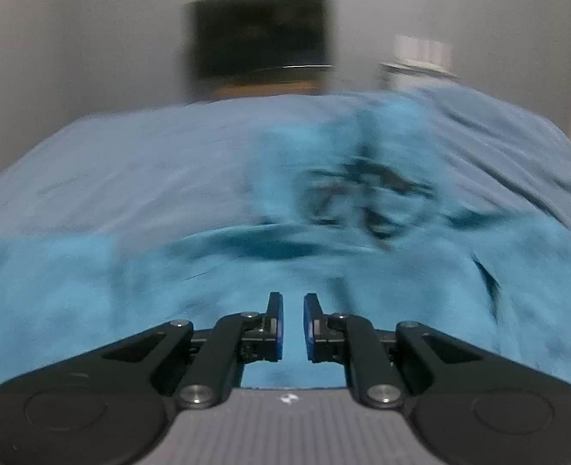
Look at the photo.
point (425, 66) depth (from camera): 1548 mm.
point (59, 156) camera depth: 659 mm.
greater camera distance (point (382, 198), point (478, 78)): Point (478, 78).
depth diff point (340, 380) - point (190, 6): -1072 mm.
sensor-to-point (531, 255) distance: 328 mm.
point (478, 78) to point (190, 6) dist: 1794 mm.
